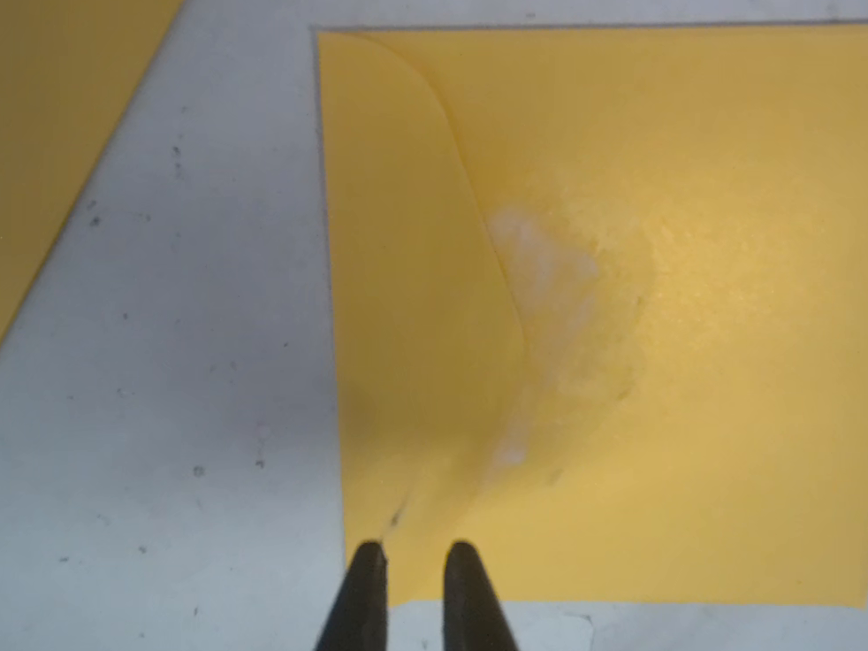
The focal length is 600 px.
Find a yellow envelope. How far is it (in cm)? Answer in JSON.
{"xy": [639, 218], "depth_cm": 10.8}
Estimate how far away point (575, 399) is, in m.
0.12
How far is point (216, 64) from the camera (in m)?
0.10
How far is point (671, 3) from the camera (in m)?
0.10
